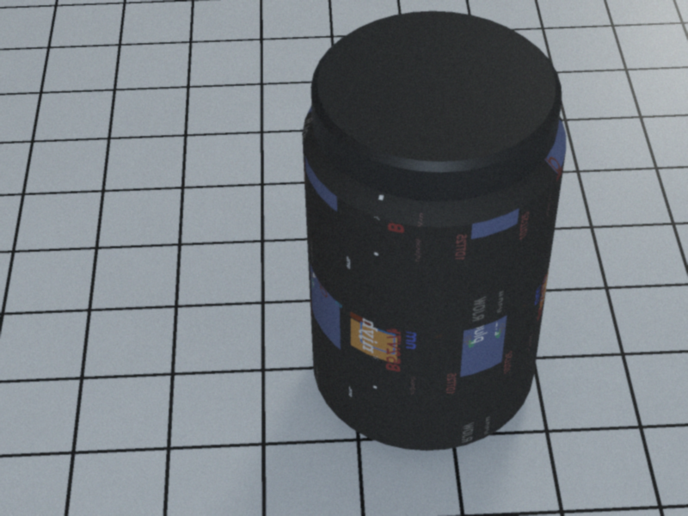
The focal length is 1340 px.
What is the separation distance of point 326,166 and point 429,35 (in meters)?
0.053

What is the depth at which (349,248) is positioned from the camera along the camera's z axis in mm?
395

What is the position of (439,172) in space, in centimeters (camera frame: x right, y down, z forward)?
(2.6, -2.3, 36.5)

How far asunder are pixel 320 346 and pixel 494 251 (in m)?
0.086

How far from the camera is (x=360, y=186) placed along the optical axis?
0.381 meters

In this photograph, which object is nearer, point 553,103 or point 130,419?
point 553,103

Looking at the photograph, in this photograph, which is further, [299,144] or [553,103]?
[299,144]

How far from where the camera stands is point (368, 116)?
0.378 metres

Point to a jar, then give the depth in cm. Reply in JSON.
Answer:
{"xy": [430, 224], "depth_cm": 37.5}

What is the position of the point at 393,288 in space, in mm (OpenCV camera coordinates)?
(15, 9, 397)

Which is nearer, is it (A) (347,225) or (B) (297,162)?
(A) (347,225)

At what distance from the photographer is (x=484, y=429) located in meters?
0.452

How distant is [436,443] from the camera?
1.477ft

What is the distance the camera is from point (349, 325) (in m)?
0.421

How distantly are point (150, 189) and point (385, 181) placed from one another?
20.3cm

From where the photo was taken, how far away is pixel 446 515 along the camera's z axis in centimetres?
44.2

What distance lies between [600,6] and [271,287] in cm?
23.4

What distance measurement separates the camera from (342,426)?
468 mm
